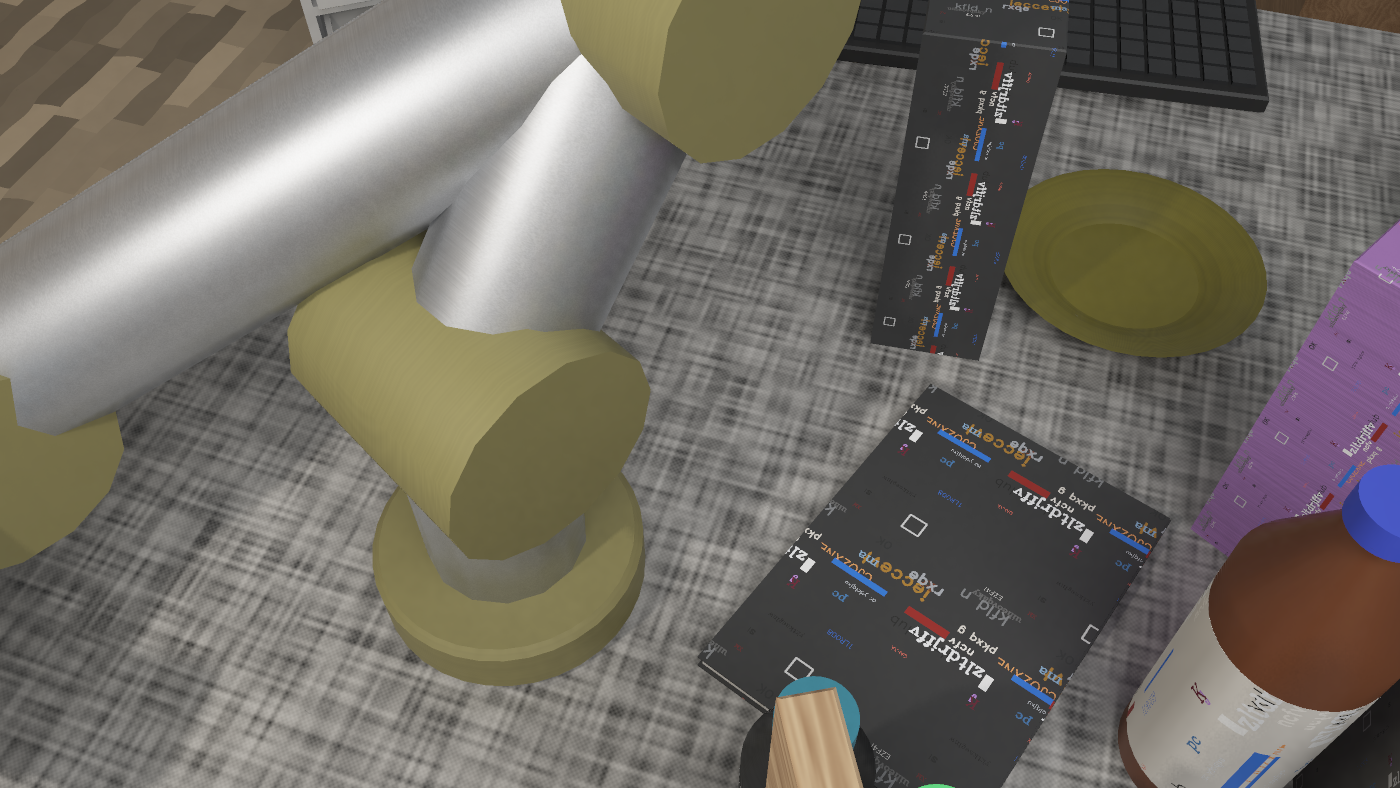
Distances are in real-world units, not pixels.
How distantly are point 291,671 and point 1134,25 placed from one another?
722mm

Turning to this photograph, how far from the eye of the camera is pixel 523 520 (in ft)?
1.569

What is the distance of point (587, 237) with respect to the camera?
432 mm

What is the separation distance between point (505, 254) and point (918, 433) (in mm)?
302

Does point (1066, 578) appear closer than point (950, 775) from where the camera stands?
No

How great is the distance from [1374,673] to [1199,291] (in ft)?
1.177

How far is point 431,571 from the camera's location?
1.881ft

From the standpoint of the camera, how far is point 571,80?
408 millimetres

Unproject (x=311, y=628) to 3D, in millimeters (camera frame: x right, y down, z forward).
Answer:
(-194, 117, 593)

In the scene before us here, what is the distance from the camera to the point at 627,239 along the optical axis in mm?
444

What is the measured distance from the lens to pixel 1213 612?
0.452 meters

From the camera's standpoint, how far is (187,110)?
2.162 metres

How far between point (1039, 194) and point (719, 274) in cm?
21.2

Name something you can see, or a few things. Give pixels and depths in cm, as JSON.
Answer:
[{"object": "box", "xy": [966, 168], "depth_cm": 59.0}]

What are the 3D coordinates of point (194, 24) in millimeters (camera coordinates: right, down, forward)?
(-986, -721, 2323)

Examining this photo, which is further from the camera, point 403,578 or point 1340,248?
point 1340,248

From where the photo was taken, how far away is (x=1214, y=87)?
833 mm

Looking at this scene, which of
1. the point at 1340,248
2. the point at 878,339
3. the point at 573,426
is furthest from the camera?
the point at 1340,248
